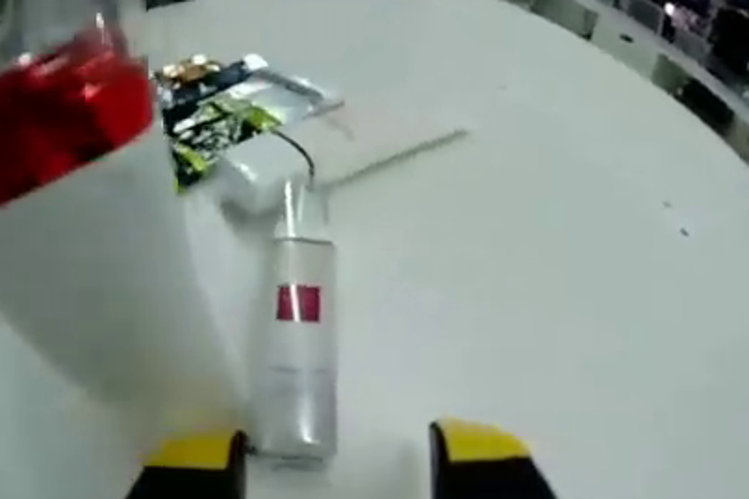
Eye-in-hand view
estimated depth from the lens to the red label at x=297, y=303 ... 5.2 inches
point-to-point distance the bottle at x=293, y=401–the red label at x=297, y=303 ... 1.4 inches
